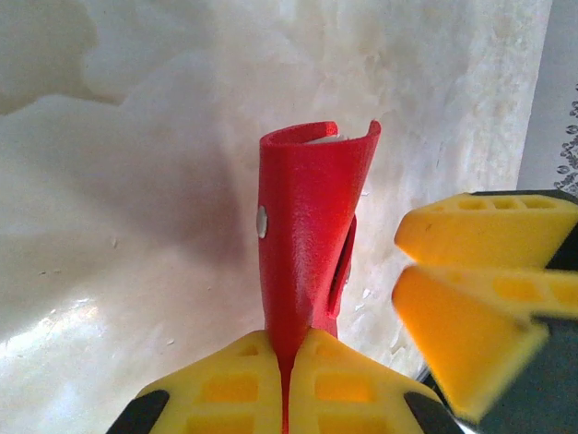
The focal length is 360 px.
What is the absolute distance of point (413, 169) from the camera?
0.252 meters

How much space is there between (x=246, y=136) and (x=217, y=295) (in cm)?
6.2

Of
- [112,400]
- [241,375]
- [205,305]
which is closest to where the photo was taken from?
[241,375]

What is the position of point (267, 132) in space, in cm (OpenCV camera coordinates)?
(-0.8, -3.3, 14.4)

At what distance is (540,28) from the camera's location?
0.445 metres

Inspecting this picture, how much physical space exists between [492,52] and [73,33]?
0.353 meters

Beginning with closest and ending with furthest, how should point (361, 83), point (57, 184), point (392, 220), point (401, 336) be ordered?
point (57, 184) < point (361, 83) < point (392, 220) < point (401, 336)

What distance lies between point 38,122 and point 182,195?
4.5 cm

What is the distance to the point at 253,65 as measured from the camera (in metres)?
0.132

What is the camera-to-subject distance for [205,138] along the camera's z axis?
4.82 inches

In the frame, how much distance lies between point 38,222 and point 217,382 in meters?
0.062

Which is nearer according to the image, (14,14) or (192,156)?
(14,14)

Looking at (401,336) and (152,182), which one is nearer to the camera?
(152,182)

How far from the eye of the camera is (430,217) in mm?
144

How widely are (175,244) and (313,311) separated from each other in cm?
6.0

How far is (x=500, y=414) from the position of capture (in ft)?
0.292

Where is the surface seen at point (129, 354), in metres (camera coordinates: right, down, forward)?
(-0.052, 0.045, 0.117)

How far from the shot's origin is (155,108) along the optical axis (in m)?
0.107

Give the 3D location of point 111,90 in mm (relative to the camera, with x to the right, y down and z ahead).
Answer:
(-48, -34, 97)

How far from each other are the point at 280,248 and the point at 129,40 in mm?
73

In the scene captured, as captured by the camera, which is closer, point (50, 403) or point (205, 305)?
point (50, 403)

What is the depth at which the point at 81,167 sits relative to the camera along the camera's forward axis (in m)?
0.095

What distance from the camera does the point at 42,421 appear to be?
10.0cm
